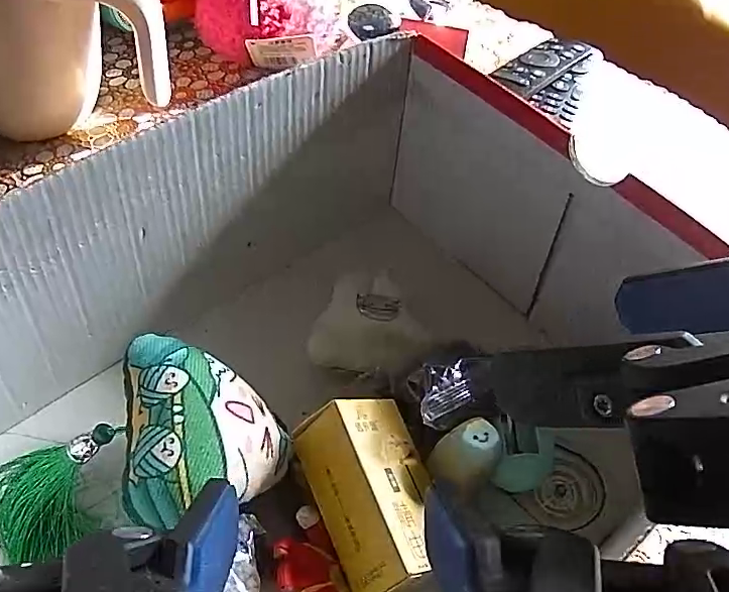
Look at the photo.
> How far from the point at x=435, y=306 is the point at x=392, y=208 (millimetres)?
about 69 mm
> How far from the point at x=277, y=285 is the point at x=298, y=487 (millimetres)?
about 115 mm
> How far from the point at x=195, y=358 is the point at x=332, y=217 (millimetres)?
about 129 mm
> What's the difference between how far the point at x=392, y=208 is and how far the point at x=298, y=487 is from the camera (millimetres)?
about 125 mm
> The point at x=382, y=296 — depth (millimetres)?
about 337 mm
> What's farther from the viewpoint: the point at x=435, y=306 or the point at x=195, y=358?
the point at x=435, y=306
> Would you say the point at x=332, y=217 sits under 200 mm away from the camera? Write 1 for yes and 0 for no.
0
